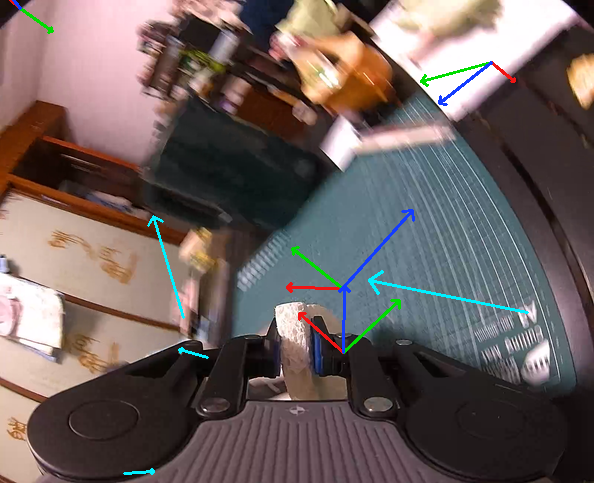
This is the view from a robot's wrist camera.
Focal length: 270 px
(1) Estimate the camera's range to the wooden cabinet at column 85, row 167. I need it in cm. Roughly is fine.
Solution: About 211 cm
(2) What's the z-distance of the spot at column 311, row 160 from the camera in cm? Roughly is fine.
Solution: About 41 cm
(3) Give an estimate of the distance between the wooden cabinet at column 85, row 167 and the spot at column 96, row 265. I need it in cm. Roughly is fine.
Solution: About 134 cm
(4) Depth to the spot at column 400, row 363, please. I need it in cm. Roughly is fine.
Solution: About 8 cm
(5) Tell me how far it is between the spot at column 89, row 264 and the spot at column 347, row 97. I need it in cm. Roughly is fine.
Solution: About 201 cm
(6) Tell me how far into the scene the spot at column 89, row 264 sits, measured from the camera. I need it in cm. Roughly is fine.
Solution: About 156 cm
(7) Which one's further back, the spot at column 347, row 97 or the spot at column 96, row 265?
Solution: The spot at column 96, row 265
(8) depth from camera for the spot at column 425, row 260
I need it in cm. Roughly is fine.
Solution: About 20 cm
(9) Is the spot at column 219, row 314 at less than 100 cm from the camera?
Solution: Yep
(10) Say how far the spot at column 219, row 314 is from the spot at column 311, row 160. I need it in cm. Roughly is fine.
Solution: About 38 cm
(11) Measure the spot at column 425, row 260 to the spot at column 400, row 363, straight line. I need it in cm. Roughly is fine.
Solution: About 15 cm
